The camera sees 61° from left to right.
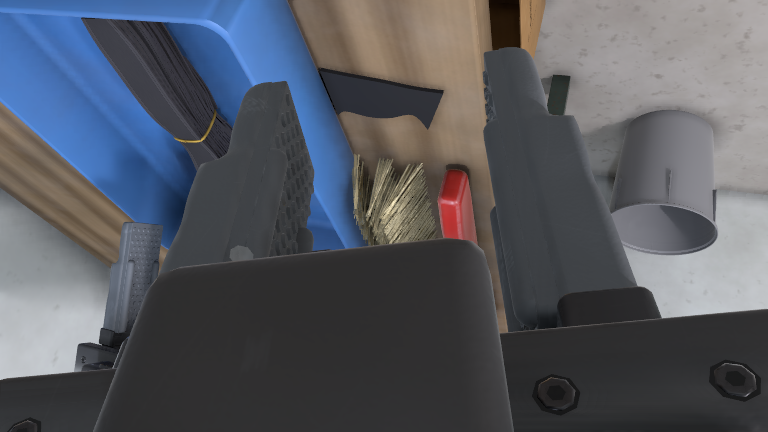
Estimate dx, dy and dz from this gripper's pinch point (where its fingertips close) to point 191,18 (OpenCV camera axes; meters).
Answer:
(-0.086, -0.062, 0.124)

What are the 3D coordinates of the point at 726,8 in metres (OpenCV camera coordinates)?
(0.646, -0.391, 1.218)

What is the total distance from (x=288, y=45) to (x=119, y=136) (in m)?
0.233

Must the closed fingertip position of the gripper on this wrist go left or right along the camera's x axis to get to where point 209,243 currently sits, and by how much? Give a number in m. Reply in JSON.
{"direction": "left", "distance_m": 0.032}

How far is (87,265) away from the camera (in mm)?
894

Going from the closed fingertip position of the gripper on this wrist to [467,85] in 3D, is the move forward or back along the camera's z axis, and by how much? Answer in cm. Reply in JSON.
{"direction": "forward", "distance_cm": 20.0}

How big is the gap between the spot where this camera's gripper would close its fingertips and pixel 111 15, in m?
0.198

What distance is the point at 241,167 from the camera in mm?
125

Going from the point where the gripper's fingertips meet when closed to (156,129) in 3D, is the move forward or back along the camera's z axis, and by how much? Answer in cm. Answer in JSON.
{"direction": "forward", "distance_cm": 33.9}

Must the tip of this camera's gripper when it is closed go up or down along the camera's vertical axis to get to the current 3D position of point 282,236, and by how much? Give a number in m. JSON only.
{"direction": "down", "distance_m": 0.028}

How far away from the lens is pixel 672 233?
1563 millimetres

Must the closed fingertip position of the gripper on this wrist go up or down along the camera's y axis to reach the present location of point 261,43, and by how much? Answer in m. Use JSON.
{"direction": "up", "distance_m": 0.059}

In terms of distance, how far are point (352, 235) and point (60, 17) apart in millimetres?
234

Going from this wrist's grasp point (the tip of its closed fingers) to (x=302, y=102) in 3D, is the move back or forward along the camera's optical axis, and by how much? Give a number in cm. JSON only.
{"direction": "forward", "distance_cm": 20.5}

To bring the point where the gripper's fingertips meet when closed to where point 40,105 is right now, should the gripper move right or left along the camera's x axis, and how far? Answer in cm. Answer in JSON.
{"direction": "left", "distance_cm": 23.2}

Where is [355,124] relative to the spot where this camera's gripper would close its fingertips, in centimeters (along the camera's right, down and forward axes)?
(-2.1, -3.5, 26.5)

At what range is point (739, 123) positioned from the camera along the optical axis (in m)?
1.480

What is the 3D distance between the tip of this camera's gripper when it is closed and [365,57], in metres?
0.212

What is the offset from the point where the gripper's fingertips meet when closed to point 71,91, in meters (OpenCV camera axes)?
(-0.222, -0.063, 0.298)

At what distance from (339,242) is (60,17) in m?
0.268
